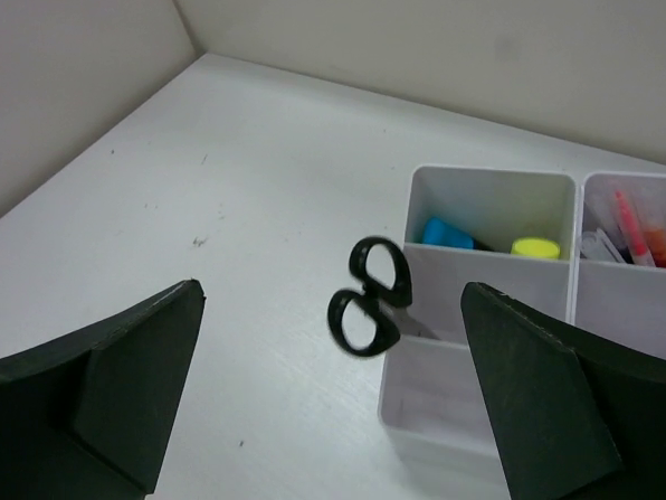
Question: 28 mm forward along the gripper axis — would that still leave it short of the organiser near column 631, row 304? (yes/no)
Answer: yes

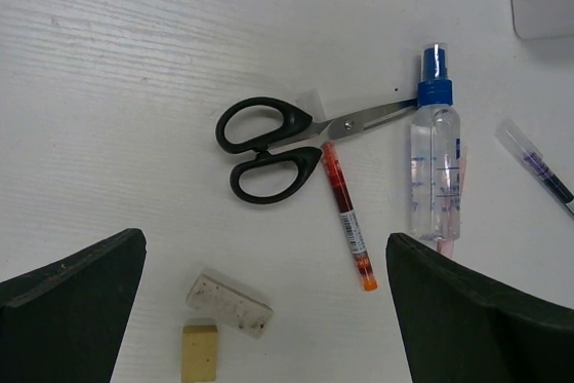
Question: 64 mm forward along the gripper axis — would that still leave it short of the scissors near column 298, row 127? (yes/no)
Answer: yes

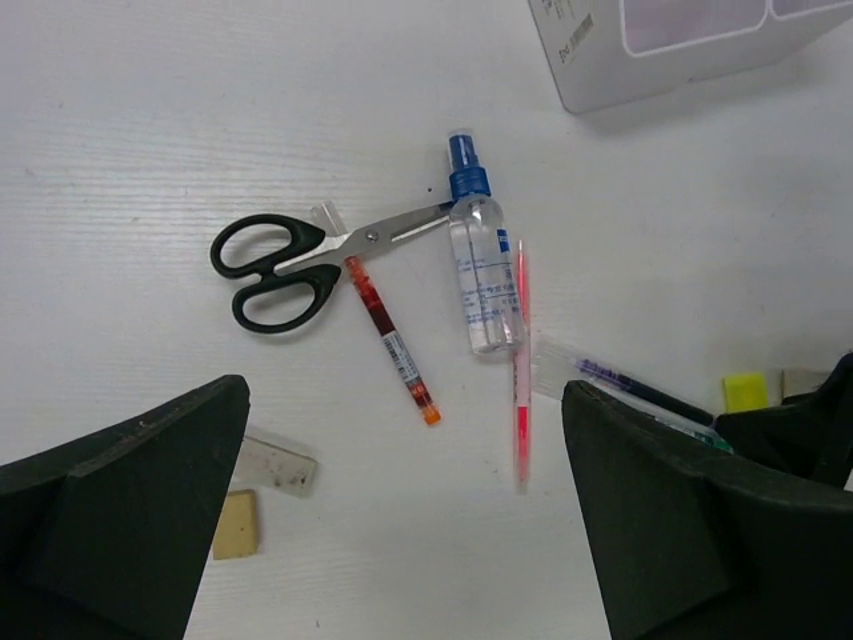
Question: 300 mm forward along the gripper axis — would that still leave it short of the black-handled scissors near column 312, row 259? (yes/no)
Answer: no

